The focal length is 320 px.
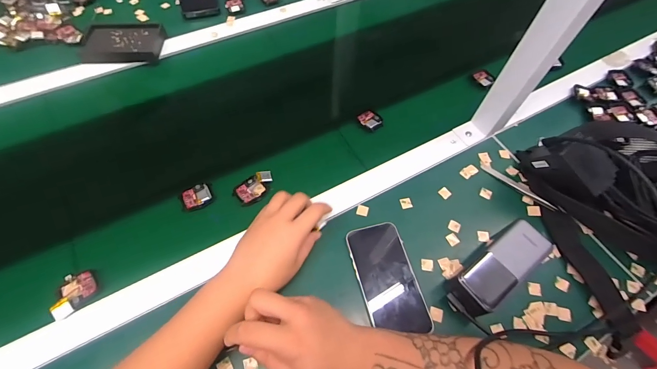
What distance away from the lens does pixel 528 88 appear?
0.461 m

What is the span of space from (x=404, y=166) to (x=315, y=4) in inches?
17.81

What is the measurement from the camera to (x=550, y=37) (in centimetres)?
38.8

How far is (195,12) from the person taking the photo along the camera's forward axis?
0.672 meters

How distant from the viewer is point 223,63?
0.667 m

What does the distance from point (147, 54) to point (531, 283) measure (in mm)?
725

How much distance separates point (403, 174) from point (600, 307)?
303 mm

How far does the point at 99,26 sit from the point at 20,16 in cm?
15.5

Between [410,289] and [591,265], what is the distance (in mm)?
250

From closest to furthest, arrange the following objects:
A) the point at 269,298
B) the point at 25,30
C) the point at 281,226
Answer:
the point at 269,298 → the point at 281,226 → the point at 25,30

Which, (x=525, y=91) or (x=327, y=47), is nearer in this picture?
(x=525, y=91)

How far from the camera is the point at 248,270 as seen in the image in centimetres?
35.0

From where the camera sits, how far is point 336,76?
93.1 cm

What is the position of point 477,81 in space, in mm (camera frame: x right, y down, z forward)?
(283, -196, 610)

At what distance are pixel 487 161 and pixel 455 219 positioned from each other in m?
0.129

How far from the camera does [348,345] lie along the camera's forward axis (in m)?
0.311

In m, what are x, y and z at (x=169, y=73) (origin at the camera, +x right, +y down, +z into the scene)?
(-0.308, -0.214, 0.618)

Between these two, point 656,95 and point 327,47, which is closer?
point 656,95

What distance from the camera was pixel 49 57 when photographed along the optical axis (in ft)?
1.914

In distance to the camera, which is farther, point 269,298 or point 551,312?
point 551,312

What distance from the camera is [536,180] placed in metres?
0.488

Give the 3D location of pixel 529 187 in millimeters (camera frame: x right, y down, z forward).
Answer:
(309, 4, 490)

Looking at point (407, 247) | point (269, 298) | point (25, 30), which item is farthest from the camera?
point (25, 30)
